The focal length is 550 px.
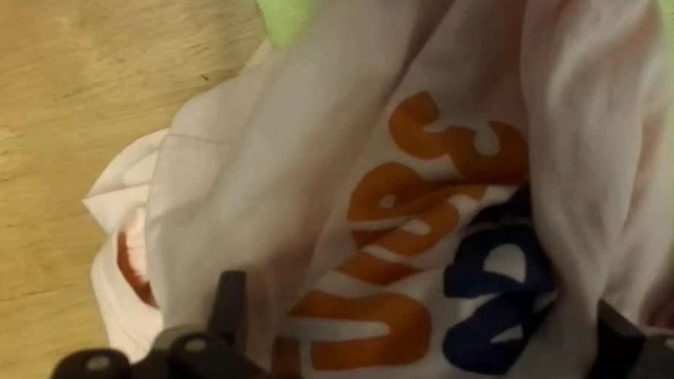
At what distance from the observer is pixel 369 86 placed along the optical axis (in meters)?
0.17

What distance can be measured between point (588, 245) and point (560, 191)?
0.049 ft

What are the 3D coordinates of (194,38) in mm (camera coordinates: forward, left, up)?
(217, 57, 60)

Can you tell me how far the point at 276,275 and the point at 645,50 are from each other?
0.12 meters

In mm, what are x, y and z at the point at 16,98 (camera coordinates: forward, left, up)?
(218, 132, 38)

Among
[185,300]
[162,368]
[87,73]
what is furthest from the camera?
[87,73]

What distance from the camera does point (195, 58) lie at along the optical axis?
21.8 cm

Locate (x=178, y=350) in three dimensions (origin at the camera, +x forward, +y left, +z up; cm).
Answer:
(10.9, 3.3, -3.3)

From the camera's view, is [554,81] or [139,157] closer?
[554,81]

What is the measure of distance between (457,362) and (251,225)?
6.9 centimetres

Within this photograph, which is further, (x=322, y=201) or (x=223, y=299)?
(x=322, y=201)

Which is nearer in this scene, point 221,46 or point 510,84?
point 510,84

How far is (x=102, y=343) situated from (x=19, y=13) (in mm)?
144

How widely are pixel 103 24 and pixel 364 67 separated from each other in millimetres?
114

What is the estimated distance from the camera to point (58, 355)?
23.9cm

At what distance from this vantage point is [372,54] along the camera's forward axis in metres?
0.17

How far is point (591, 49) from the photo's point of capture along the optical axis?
0.15 meters

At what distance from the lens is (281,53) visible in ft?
0.70

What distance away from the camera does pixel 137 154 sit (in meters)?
0.22

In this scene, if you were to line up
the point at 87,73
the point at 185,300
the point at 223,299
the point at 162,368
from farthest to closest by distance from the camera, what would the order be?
1. the point at 87,73
2. the point at 185,300
3. the point at 223,299
4. the point at 162,368

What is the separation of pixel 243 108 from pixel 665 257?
0.14 m

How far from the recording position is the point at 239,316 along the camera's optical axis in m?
0.13

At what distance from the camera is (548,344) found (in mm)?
144
